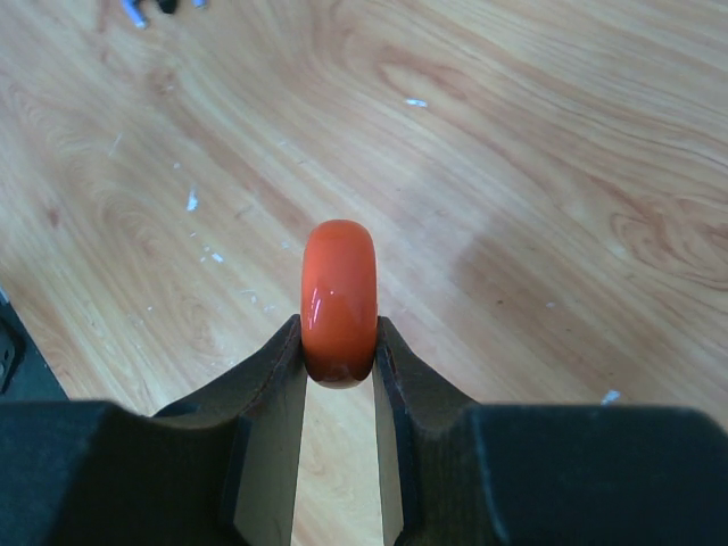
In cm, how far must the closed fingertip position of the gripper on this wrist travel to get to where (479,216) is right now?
8.5

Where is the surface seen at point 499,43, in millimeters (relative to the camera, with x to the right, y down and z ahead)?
(59, -96, 185)

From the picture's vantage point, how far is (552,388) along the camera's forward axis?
183mm

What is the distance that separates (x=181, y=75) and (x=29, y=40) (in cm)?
20.2

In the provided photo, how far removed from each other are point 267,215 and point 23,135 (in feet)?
0.962

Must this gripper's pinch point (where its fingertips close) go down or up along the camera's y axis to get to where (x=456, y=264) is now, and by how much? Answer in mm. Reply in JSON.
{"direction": "up", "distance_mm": 22}

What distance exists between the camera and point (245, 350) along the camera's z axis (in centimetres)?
26.8

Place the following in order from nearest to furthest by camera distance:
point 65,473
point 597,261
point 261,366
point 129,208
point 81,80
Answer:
point 65,473
point 261,366
point 597,261
point 129,208
point 81,80

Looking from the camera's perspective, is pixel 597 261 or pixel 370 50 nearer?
pixel 597 261

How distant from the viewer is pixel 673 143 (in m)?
0.157

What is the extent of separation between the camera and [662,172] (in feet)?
0.524

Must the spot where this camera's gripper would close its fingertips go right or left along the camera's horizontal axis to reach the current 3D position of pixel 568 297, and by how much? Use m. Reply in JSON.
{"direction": "right", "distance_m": 0.090}

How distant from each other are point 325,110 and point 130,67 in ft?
0.572

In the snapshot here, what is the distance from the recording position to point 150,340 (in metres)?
0.314

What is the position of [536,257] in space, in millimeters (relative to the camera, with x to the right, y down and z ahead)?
(73, -5, 183)

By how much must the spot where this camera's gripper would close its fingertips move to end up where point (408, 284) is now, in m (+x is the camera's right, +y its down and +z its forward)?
(0.029, -0.012, 0.063)

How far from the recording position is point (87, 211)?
13.57 inches

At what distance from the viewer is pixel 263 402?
8.0 cm

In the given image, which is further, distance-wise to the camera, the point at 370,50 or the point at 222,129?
the point at 222,129

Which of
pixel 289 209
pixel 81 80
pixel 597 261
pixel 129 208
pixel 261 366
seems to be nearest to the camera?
pixel 261 366

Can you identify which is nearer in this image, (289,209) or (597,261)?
(597,261)

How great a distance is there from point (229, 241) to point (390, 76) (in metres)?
0.134

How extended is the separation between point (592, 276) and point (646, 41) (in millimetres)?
88

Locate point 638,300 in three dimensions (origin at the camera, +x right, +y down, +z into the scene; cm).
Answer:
(10.5, 1.2, 16.6)

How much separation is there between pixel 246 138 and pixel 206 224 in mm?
61

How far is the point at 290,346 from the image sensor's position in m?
0.115

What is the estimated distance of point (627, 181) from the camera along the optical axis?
16.5 cm
